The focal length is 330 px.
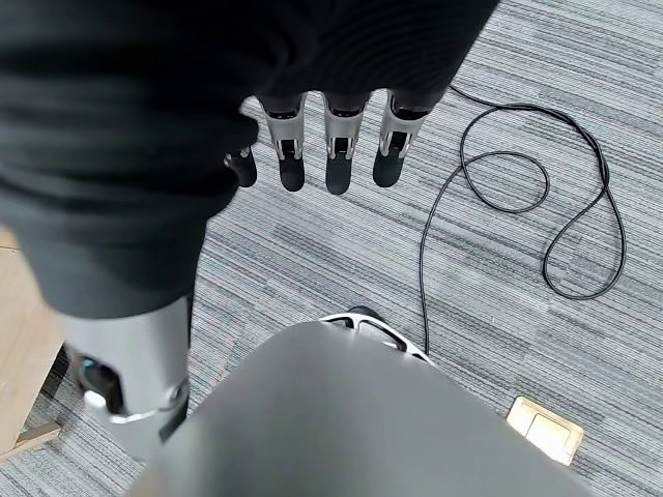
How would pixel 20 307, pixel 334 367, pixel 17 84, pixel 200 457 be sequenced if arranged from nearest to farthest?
1. pixel 17 84
2. pixel 200 457
3. pixel 334 367
4. pixel 20 307

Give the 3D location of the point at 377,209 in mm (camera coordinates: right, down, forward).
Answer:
(113, -100, 594)

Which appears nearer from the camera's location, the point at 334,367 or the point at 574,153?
the point at 334,367

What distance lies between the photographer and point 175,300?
2.59 inches

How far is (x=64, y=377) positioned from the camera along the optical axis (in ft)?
2.172

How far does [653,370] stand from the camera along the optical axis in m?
0.488

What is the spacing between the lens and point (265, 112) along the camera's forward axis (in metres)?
0.129

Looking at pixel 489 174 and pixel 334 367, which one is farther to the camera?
pixel 489 174

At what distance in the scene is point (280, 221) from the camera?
0.619 meters

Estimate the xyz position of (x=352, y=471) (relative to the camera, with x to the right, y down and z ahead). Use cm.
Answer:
(1.0, 5.5, 8.7)

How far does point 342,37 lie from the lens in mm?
63

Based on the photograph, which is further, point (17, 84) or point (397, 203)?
point (397, 203)

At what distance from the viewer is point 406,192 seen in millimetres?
590

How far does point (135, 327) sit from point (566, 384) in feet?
2.101

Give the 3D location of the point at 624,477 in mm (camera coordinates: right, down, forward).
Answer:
(459, 318, 476)

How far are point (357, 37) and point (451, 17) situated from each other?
0.018 metres

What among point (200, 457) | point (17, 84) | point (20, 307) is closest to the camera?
point (17, 84)

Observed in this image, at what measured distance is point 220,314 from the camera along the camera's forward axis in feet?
2.028

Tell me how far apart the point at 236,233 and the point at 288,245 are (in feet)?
0.351

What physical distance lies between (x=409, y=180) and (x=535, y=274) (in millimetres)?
259

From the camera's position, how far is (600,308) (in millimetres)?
512

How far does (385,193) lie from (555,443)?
474mm

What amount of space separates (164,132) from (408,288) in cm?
55.6
